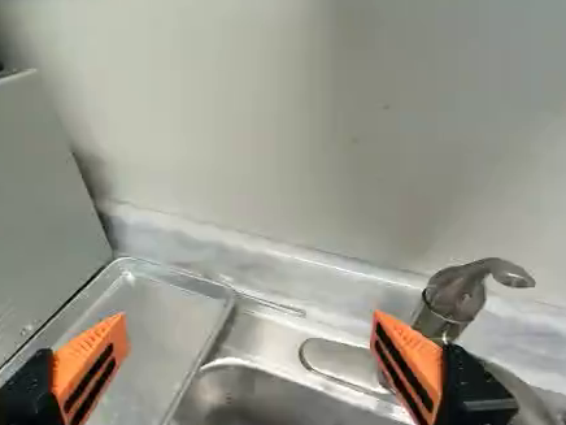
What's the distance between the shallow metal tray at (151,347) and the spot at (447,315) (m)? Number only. 0.372
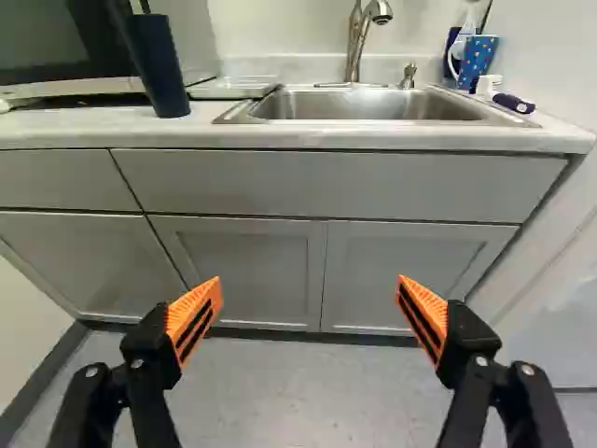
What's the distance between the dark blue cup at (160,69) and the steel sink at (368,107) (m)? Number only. 0.635
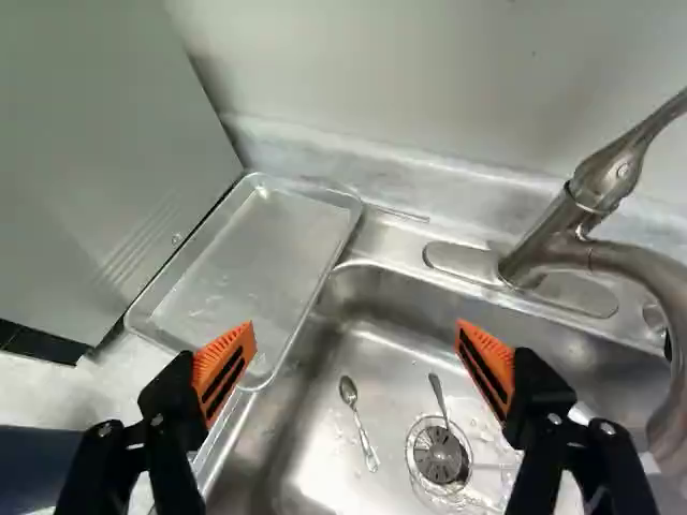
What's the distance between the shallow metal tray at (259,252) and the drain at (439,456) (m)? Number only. 0.476
